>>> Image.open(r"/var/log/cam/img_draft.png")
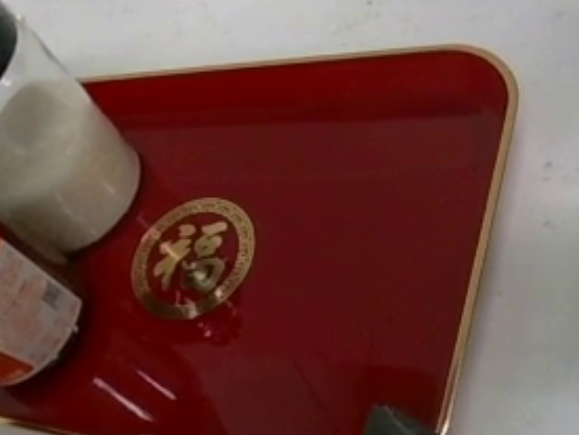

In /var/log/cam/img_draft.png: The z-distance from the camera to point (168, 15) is 42 cm.
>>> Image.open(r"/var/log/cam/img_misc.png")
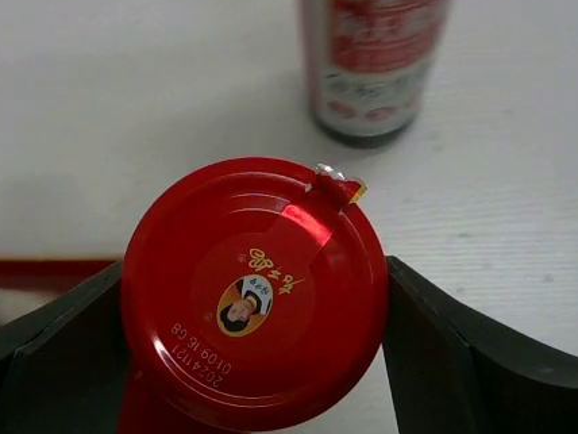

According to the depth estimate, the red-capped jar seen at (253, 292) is 12 cm from the camera.
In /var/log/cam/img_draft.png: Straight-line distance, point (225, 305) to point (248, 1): 16 cm.
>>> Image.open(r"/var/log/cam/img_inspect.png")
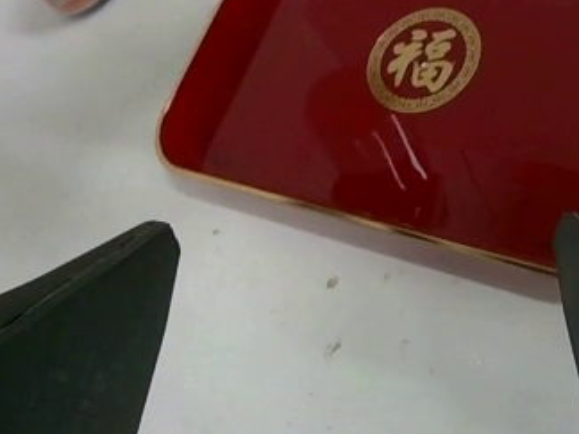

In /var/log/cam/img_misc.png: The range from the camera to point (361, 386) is 28 cm.
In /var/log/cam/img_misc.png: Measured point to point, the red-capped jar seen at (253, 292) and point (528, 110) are 25 cm apart.
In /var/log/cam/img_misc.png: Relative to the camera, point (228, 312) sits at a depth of 12 cm.
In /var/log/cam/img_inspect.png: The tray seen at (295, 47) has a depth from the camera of 36 cm.
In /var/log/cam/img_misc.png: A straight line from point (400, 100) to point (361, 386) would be 14 cm long.
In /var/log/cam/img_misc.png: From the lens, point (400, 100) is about 25 cm away.
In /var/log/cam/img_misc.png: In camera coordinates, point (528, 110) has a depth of 31 cm.
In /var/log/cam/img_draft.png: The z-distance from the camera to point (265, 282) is 31 cm.
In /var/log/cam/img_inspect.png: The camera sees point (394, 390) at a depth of 27 cm.
